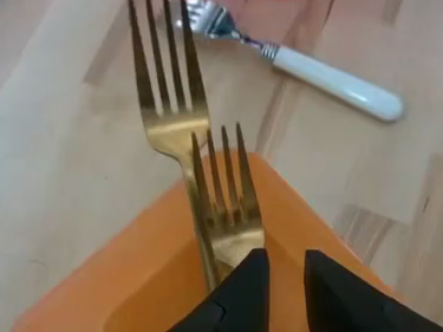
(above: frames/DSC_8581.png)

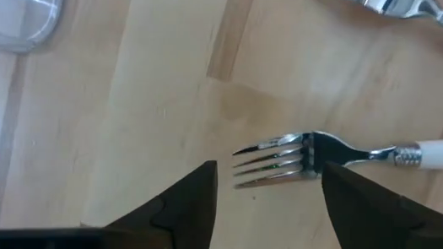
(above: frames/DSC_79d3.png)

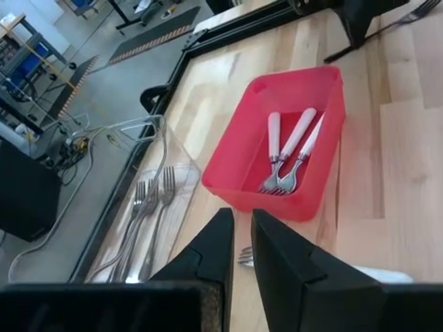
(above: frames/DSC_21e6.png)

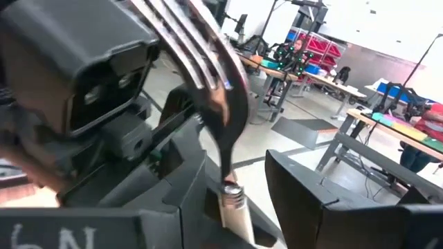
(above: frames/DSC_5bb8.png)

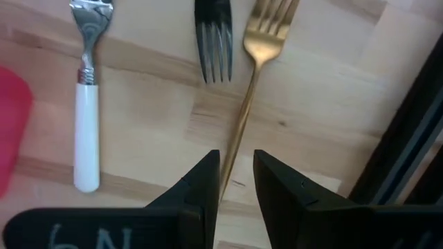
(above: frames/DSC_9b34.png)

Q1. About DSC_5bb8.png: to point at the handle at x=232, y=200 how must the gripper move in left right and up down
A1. 5 mm to the left and 23 mm down.

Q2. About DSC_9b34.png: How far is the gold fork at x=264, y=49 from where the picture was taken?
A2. Roughly 155 mm from the viewpoint.

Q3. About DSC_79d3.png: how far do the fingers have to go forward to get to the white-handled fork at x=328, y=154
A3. 21 mm along the approach axis.

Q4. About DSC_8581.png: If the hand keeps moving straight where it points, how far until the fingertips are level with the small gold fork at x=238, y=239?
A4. About 45 mm, forward only.

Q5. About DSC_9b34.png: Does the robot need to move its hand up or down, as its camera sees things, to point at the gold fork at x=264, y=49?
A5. Up from the camera's view.

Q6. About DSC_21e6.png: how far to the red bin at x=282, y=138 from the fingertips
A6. Approximately 319 mm.

